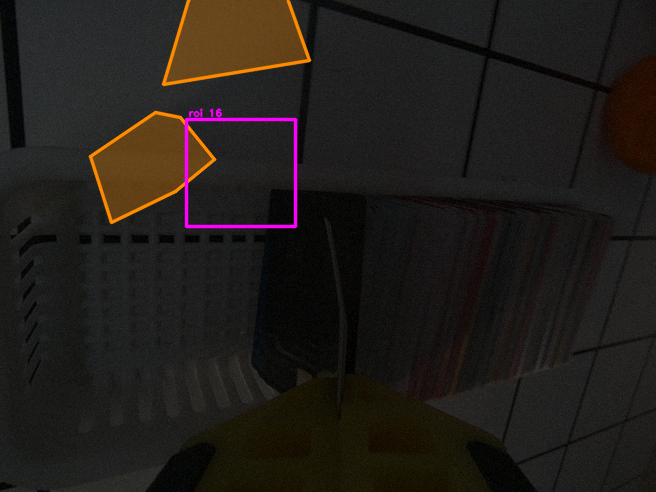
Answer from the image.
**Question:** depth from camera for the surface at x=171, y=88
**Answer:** Roughly 5.8 in.

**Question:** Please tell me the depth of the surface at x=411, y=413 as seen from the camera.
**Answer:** Roughly 2.8 in.

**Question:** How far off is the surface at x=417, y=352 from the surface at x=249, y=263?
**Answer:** Roughly 3.1 in.

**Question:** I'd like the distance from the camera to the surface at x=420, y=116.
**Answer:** Roughly 7.9 in.

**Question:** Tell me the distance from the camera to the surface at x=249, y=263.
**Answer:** Roughly 6.9 in.

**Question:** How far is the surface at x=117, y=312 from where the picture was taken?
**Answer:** Roughly 6.2 in.

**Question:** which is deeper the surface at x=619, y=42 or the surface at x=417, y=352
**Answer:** The surface at x=619, y=42.

